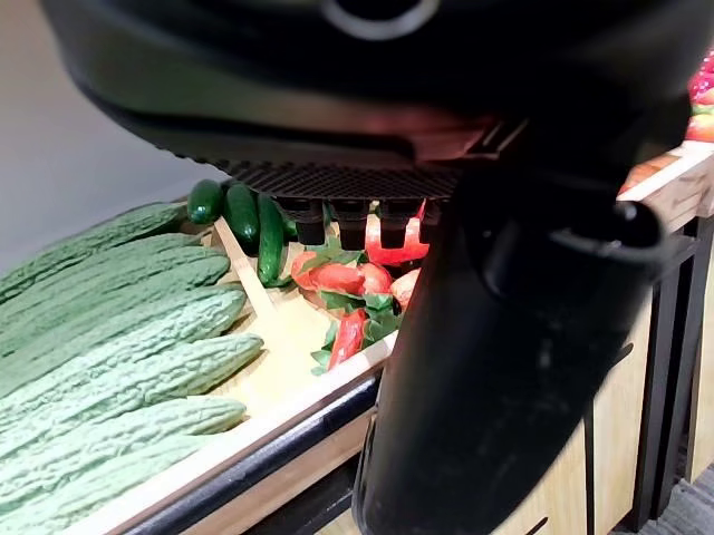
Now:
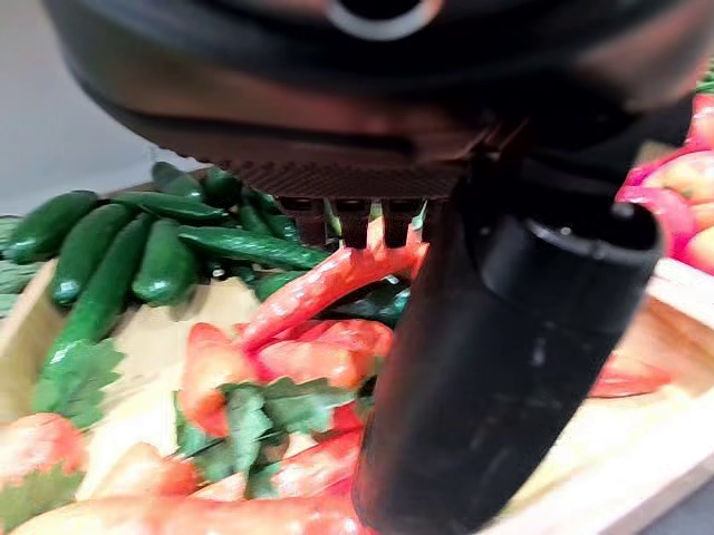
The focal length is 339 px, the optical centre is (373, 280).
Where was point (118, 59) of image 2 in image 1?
on the gripper
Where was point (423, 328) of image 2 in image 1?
on the gripper
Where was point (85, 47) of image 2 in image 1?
on the gripper
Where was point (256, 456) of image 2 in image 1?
hidden
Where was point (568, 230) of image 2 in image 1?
on the gripper
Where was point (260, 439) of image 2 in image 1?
hidden
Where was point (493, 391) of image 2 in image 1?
on the gripper
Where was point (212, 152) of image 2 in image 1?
on the gripper
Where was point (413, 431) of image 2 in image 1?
on the gripper
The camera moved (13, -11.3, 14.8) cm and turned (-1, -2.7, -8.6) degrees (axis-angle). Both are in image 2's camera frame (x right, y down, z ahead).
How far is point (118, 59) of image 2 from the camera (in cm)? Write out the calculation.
In image 1: it moves with the camera, so can't triangulate
Depth by eye ≈ 4.3 cm
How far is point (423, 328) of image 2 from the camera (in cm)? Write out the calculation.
In image 1: it moves with the camera, so can't triangulate
Depth by eye ≈ 6.3 cm
